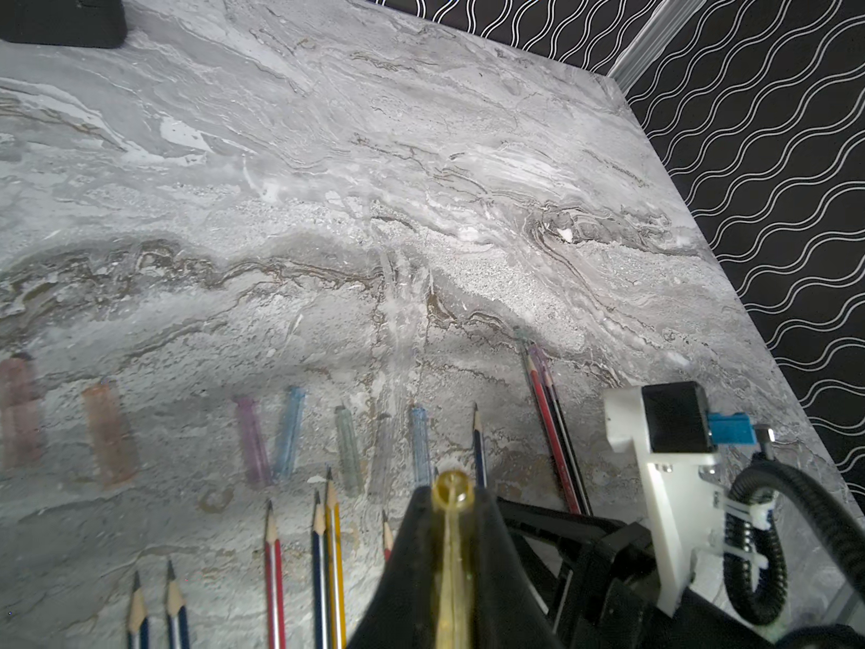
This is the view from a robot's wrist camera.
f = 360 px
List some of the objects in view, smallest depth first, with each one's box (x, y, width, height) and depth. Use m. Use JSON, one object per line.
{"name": "red pencil", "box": [264, 501, 21, 148], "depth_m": 0.180}
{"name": "black pencil", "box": [311, 491, 19, 158], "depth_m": 0.181}
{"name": "yellow pencil", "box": [325, 467, 21, 182], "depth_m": 0.188}
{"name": "purple translucent stick", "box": [234, 396, 37, 93], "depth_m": 0.195}
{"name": "blue translucent stick", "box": [273, 386, 32, 95], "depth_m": 0.207}
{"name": "green translucent stick", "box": [335, 406, 28, 92], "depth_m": 0.214}
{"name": "blue translucent stick", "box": [410, 407, 22, 81], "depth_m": 0.240}

